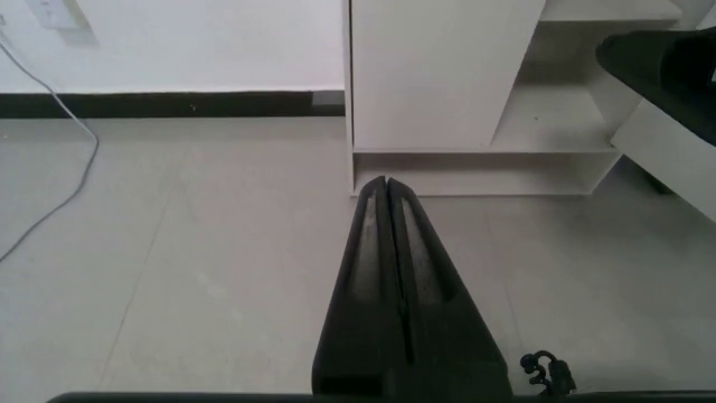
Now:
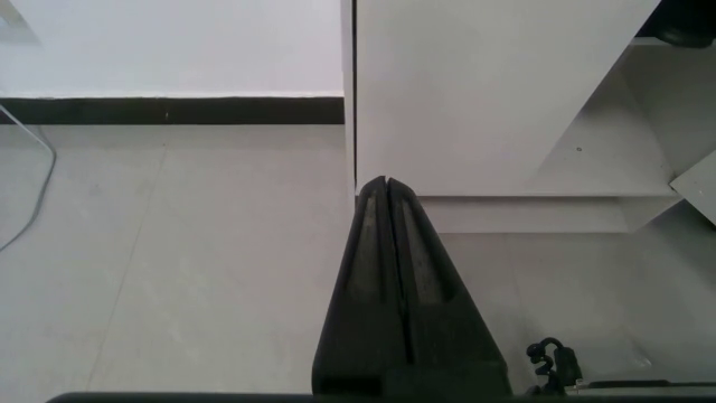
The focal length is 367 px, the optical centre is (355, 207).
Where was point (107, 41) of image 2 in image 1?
[153, 44]
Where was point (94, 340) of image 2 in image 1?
[133, 279]
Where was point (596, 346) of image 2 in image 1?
[561, 280]
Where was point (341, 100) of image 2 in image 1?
[342, 93]
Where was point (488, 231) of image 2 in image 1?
[466, 192]
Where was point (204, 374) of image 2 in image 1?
[225, 303]
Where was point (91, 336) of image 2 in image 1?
[130, 276]
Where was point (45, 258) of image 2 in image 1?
[91, 218]
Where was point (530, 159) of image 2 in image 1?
[489, 114]
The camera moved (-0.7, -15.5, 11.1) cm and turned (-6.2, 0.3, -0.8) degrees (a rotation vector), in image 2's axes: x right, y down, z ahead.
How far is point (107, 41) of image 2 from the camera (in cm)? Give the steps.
Same point in image 1: (153, 44)
Lens distortion: small
Corrected for the turn = (153, 44) rotated by (6.2, -0.3, 0.8) degrees = (142, -10)
Shift in y = -10 − 41 = -51 px
Pixels from centre = -10 − 207 = -217 px
Depth = (focal length × move down − pixels from centre × move ahead) / shift = (367 × (-15.5) − (-217) × 11.1) / (-51) = (-5688.5 − (-2408.7)) / (-51) = -3279.8 / (-51) = 64.3 cm
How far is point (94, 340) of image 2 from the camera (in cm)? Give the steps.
Same point in image 1: (133, 279)
Lens distortion: small
Corrected for the turn = (133, 279) rotated by (6.2, -0.3, 0.8) degrees = (133, 236)
Shift in y = 236 − 340 = -104 px
Pixels from centre = 236 − 207 = 29 px
Depth = (focal length × move down − pixels from centre × move ahead) / shift = (367 × (-15.5) − 29 × 11.1) / (-104) = (-5688.5 − 321.9) / (-104) = -6010.4 / (-104) = 57.8 cm
